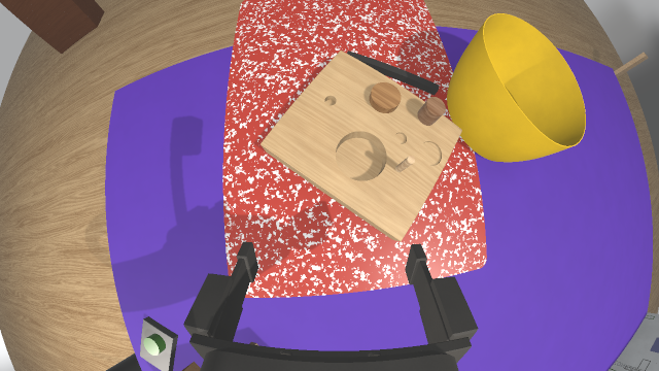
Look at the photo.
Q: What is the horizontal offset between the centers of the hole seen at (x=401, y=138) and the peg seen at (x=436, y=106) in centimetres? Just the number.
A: 4
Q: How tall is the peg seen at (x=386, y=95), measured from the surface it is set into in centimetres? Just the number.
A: 1
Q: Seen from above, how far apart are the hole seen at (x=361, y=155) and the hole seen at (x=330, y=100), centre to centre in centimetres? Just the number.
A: 7
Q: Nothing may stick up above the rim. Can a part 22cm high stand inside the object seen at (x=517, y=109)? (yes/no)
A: no
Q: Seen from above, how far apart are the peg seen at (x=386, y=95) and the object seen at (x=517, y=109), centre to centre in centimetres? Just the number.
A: 17
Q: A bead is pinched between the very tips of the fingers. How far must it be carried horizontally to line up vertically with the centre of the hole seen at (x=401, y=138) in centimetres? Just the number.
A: 13
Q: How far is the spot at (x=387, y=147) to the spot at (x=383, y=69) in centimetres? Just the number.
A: 11
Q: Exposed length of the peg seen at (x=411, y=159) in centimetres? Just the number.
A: 4
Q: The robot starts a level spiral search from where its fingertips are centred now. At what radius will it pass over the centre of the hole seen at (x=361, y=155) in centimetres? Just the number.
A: 10
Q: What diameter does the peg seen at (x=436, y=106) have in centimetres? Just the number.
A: 2
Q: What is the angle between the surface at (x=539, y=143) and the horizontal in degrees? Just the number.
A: 90
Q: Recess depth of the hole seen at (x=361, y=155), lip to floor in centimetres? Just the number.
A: 2
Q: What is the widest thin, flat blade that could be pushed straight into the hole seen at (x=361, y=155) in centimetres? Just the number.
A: 5
